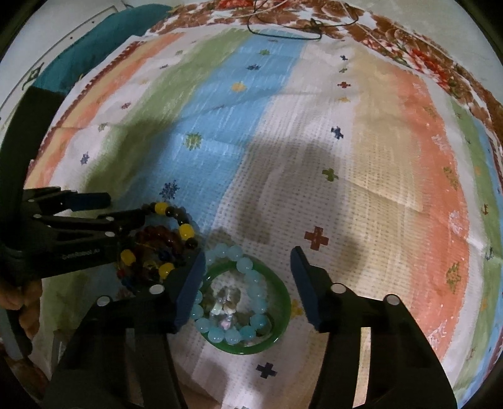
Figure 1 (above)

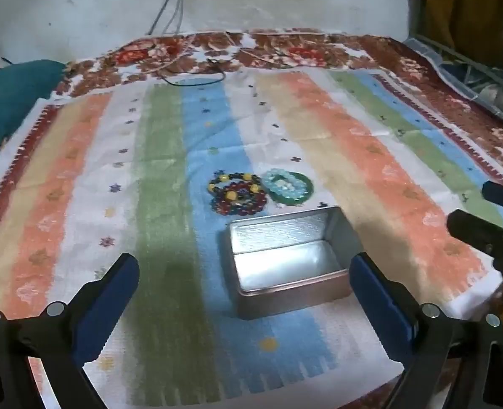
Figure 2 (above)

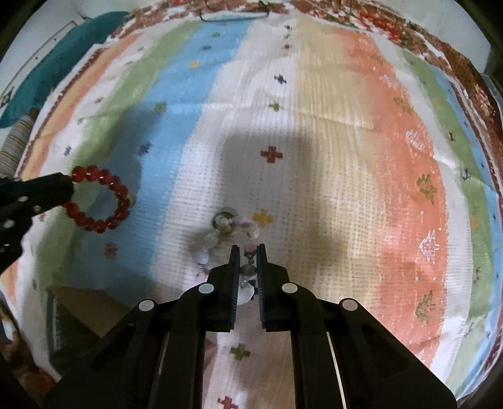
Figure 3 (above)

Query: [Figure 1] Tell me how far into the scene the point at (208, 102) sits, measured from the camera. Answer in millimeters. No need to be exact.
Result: 219 mm
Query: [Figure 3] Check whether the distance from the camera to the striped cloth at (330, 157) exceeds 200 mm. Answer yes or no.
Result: no
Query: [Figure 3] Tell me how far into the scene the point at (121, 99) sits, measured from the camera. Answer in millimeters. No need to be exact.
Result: 224 mm
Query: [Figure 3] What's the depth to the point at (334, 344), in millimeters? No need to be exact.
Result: 57 mm
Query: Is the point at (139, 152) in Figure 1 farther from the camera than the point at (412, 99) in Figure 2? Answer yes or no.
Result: no
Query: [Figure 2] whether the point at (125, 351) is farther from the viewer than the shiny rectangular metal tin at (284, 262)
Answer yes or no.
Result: no
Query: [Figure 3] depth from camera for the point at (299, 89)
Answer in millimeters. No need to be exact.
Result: 196 mm
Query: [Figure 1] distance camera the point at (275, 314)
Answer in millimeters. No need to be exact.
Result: 126 mm
